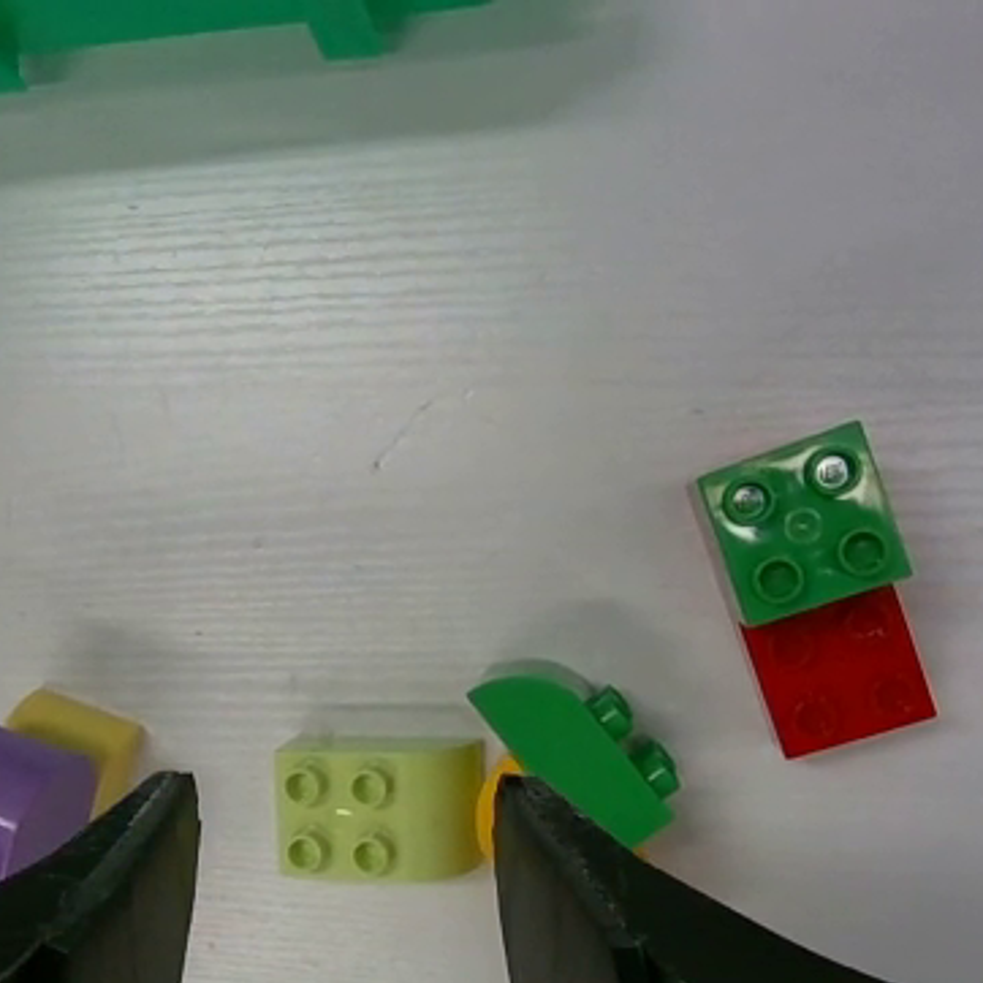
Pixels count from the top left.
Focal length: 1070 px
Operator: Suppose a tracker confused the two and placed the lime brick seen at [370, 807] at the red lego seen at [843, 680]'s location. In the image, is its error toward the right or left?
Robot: Right.
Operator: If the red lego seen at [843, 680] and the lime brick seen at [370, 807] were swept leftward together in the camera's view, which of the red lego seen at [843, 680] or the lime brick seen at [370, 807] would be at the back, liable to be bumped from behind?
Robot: The red lego.
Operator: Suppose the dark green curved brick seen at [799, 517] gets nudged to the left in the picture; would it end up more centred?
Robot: Yes.
